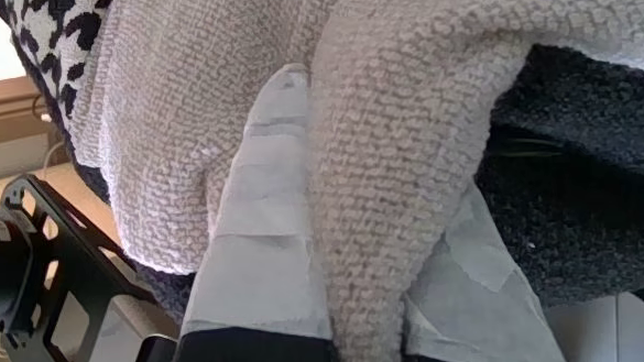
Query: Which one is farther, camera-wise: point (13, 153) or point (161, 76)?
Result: point (13, 153)
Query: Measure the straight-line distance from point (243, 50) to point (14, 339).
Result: 566 millimetres
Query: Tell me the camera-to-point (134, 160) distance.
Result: 139 millimetres
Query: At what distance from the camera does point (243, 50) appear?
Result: 128 millimetres
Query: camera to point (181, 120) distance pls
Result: 133 millimetres
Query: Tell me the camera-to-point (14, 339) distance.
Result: 609 millimetres
